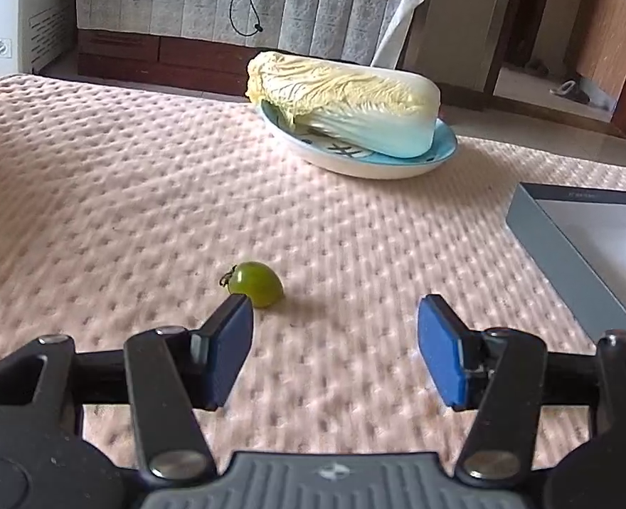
<question>Is point (484, 93) located more distant from the camera compared to point (550, 87)? Yes or no?</question>
<answer>no</answer>
<question>Depth estimate for point (117, 11), please. In inches, please.</question>
<answer>about 63.9 in</answer>
<question>i need the depth for point (462, 383)
In inches, please.</question>
<answer>about 4.3 in</answer>
<question>Distance of point (91, 276) from the lens (inches)?</question>
<answer>about 12.4 in</answer>
<question>Need to know how much deeper point (406, 153) is than point (4, 284). In inches, please.</question>
<answer>about 8.4 in</answer>
<question>Can you estimate how far point (4, 284) is from point (550, 87) (inches)?</question>
<answer>about 128.6 in</answer>
<question>dist point (117, 11) to point (406, 153) (inches)?</question>
<answer>about 61.1 in</answer>
